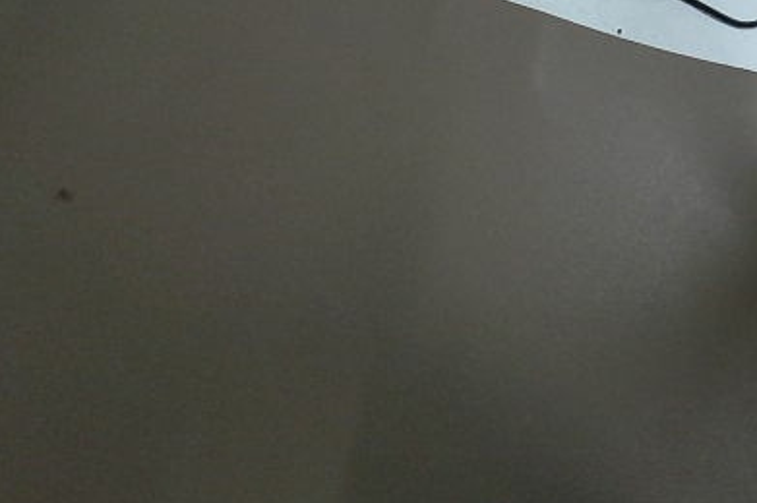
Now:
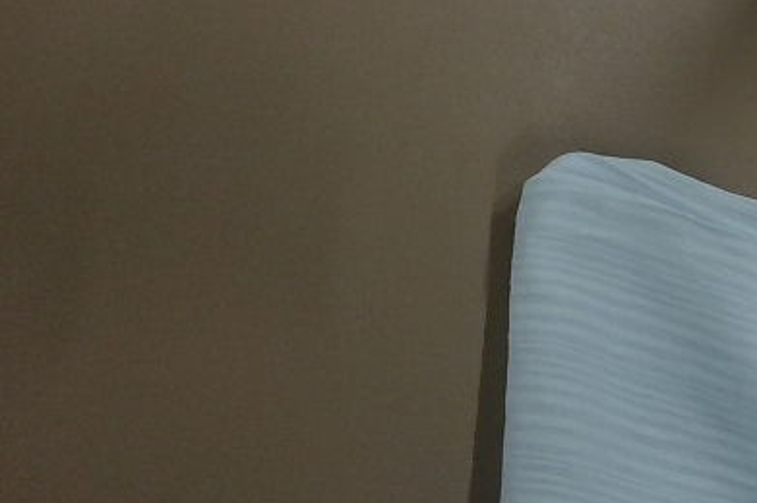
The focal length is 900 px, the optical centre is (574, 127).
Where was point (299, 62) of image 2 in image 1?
[52, 440]
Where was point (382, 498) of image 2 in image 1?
out of view
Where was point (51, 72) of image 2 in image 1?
out of view
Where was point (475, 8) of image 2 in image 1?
[341, 327]
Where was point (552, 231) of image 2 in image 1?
out of view
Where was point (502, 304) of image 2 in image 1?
out of view
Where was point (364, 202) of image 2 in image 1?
out of view
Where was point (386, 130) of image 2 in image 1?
out of view
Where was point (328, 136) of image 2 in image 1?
out of view
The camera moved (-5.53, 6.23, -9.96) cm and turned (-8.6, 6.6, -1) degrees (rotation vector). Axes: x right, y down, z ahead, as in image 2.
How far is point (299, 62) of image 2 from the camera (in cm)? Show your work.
In image 1: (52, 440)
Lens distortion: small
Corrected for the turn = (52, 440) rotated by (8.6, -6.6, 1) degrees = (-76, 303)
Disparity in x = -76 - 299 = -375 px
Pixels from centre = -76 - 574 = -650 px
Depth = (focal length × move right - pixels from centre × move ahead) / disparity = (900 × (-5.53) - (-650) × (-9.96)) / (-375) = (-4977 - 6474) / (-375) = -11451 / (-375) = 30.5 cm
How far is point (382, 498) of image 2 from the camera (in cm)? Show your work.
In image 1: out of view, so can't triangulate
Depth by eye ≈ 26.1 cm
